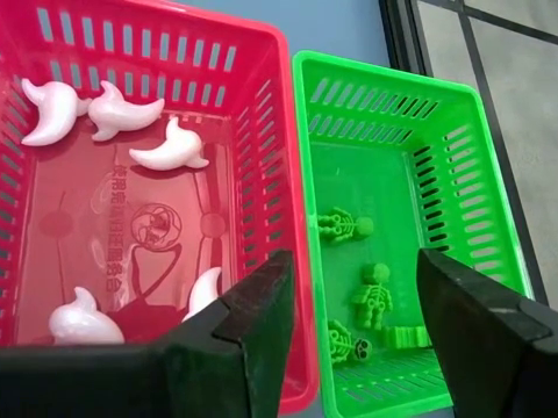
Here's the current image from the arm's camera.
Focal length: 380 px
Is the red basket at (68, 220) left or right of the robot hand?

left

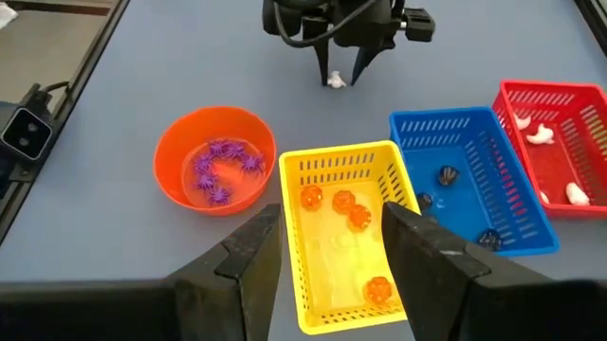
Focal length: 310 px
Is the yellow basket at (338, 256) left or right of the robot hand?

right

